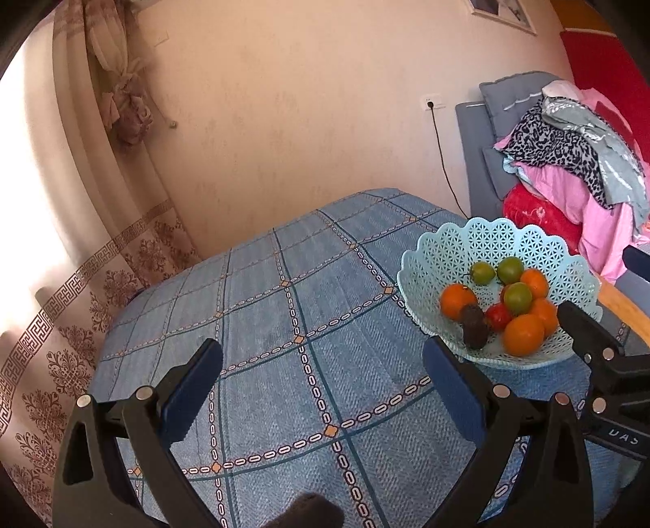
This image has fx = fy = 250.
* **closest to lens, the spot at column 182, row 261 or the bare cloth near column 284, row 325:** bare cloth near column 284, row 325
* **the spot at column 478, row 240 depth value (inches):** 10.6
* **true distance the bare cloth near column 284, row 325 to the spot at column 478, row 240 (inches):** 10.8
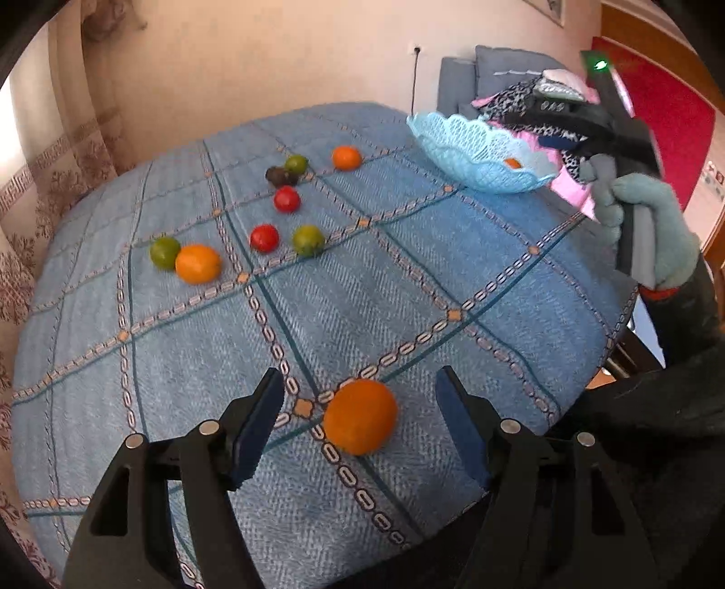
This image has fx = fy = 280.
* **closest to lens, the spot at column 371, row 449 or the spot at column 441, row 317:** spot at column 371, row 449
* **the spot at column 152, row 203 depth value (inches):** 12.3
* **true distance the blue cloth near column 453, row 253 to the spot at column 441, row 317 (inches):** 2.9
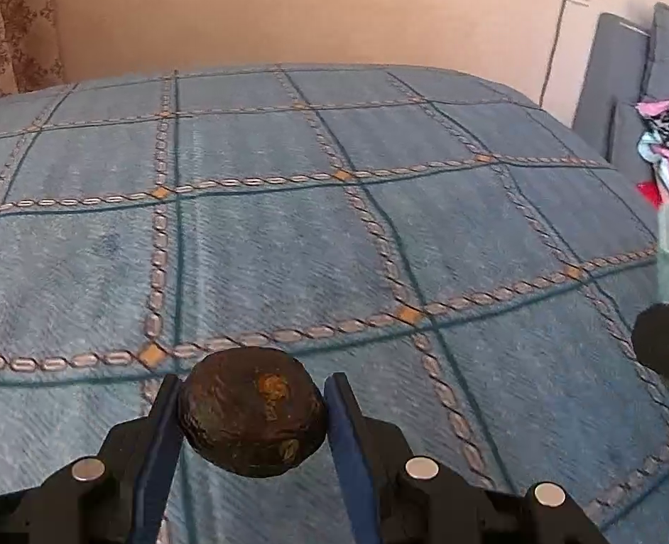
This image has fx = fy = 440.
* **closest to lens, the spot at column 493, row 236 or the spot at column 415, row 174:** spot at column 493, row 236
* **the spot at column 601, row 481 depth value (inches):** 6.2
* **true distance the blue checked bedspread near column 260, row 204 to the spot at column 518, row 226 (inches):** 7.0
